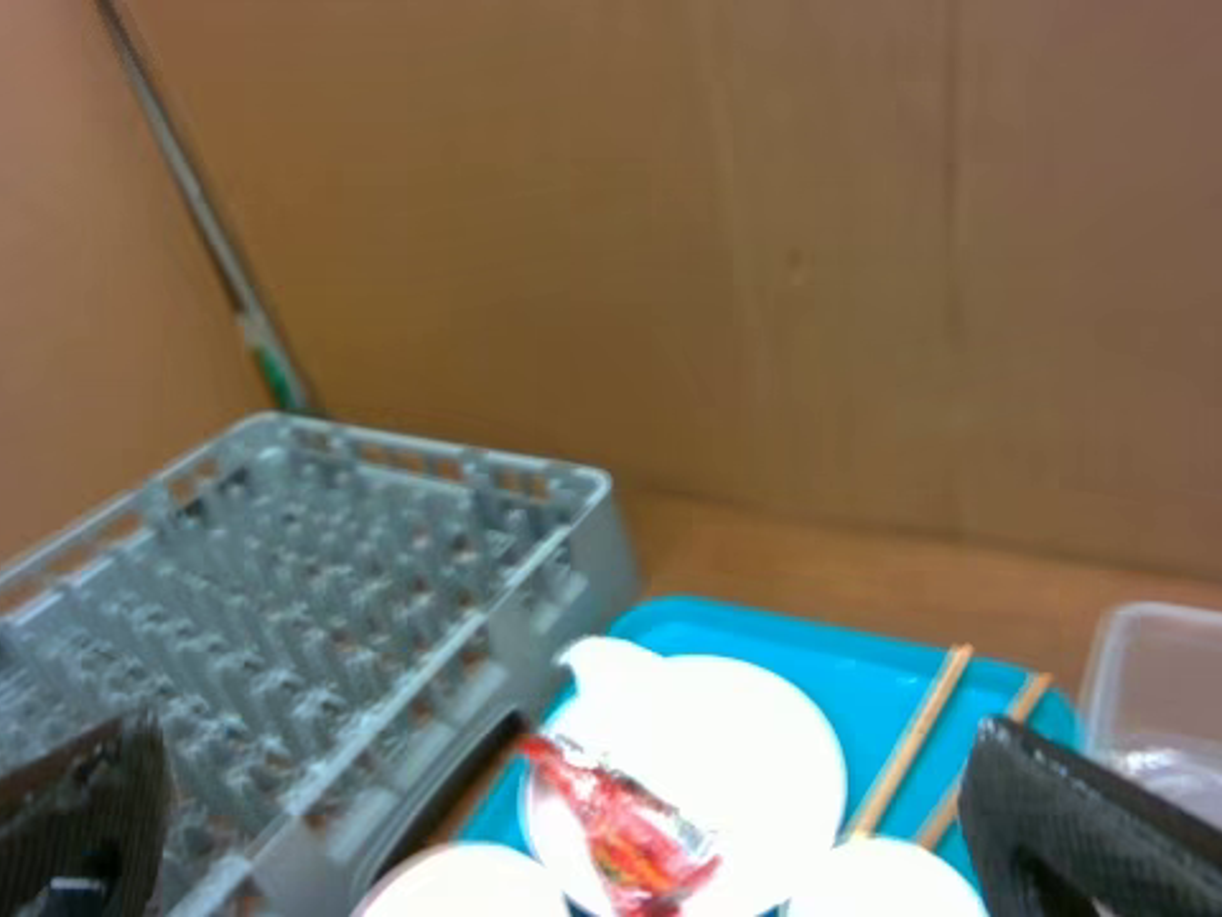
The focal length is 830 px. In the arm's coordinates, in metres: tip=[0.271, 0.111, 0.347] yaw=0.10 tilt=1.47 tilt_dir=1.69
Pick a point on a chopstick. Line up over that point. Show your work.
Chopstick: pixel (935, 818)
Spot straight below the gripper: below the picture
Offset right in the picture ≈ 0.124 m
Offset up in the picture ≈ 0.216 m
Picture right, in the arm's axes = (cos(yaw), sin(yaw)) = (cos(0.10), sin(0.10)) = (0.995, 0.100)
Picture up, in the arm's axes = (-sin(yaw), cos(yaw)) = (-0.100, 0.995)
Move = offset right × picture right + offset up × picture up = 0.124 × (0.995, 0.100) + 0.216 × (-0.100, 0.995) = (0.102, 0.227) m
Target = tip + move = (0.271, 0.111) + (0.102, 0.227) = (0.373, 0.338) m
Length of the move = √(0.102² + 0.227²) = 0.249 m
Already lined up (within 0.02 m)? 0.249 ≥ 0.02, so no
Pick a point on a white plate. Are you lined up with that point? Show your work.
White plate: pixel (464, 880)
Spot straight below the gripper: below the picture
Offset right in the picture ≈ -0.127 m
Offset up in the picture ≈ 0.198 m
Picture right, in the arm's axes = (cos(yaw), sin(yaw)) = (cos(0.10), sin(0.10)) = (0.995, 0.100)
Picture up, in the arm's axes = (-sin(yaw), cos(yaw)) = (-0.100, 0.995)
Move = offset right × picture right + offset up × picture up = -0.127 × (0.995, 0.100) + 0.198 × (-0.100, 0.995) = (-0.146, 0.184) m
Target = tip + move = (0.271, 0.111) + (-0.146, 0.184) = (0.125, 0.295) m
Length of the move = √((-0.146)² + 0.184²) = 0.235 m
Lined up (within 0.02 m)? 0.235 ≥ 0.02, so no
